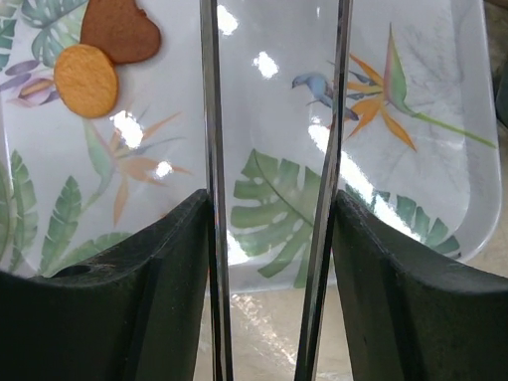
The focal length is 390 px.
- Which of left or right would make the claim 'the orange biscuit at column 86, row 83 isn't on the gripper's ___' the truth, judging by the camera view?
- right
- Which way, right or left, is the wrong direction to pan the camera to centre the orange biscuit?
- right
